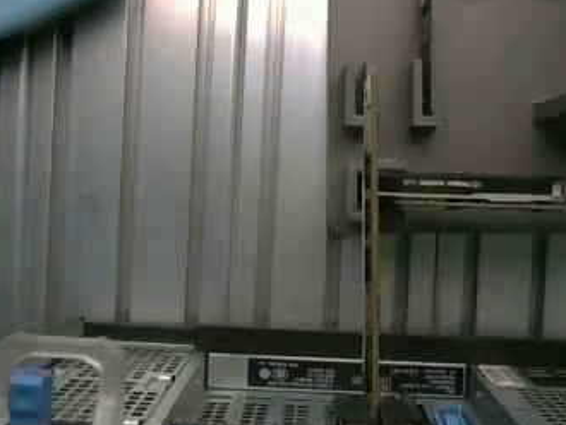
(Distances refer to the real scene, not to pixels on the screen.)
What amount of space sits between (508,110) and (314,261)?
0.14 metres

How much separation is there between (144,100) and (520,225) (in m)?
0.22

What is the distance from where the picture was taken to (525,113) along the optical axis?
1.216ft

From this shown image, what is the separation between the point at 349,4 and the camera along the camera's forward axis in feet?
1.23

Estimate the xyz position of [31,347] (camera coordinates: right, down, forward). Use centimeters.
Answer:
(-9.2, 5.0, 25.9)

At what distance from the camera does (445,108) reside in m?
0.37

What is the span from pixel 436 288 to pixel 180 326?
0.481ft

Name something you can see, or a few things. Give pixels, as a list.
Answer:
- ram (373, 256)

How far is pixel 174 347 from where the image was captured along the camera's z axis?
38.2 cm

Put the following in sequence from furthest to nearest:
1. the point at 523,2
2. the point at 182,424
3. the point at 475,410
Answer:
1. the point at 523,2
2. the point at 475,410
3. the point at 182,424

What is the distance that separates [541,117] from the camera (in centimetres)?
36.2

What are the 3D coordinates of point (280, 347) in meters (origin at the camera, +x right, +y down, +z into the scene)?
(-0.001, 0.074, 0.374)

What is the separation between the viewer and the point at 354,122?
0.35m

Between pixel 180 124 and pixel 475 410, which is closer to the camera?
pixel 475 410

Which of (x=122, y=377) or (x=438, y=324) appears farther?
(x=438, y=324)

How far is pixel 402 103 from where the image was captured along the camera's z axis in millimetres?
371

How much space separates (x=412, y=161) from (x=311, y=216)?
0.212 feet

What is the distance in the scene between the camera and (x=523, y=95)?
37.0cm
